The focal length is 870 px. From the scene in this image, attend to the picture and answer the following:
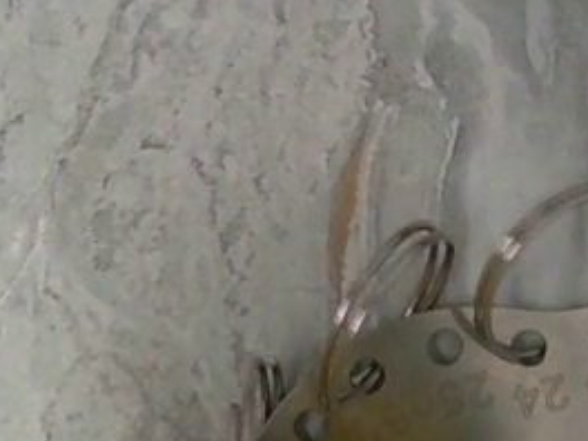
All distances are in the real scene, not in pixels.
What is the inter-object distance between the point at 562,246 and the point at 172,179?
0.158ft

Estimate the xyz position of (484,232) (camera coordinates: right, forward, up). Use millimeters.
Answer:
(23, 107, -1)

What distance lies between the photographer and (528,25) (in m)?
0.108

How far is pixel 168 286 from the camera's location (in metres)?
0.106

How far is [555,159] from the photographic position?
10.8cm

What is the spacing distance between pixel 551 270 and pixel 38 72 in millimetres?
67

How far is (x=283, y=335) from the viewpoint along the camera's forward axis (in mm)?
106

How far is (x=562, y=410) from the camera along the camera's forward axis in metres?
0.104

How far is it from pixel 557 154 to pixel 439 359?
2.9 centimetres

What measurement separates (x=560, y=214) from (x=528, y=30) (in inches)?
0.91

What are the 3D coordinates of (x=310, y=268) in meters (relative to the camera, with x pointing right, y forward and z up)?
(0.002, 0.106, -0.006)

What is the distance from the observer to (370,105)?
0.107 meters

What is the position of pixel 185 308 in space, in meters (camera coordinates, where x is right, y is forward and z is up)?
(-0.013, 0.106, -0.011)

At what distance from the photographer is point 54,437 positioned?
0.344ft

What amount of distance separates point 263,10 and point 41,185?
35mm

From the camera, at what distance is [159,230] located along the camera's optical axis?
10.6 centimetres

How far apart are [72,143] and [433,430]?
55mm

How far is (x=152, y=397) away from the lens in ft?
0.346
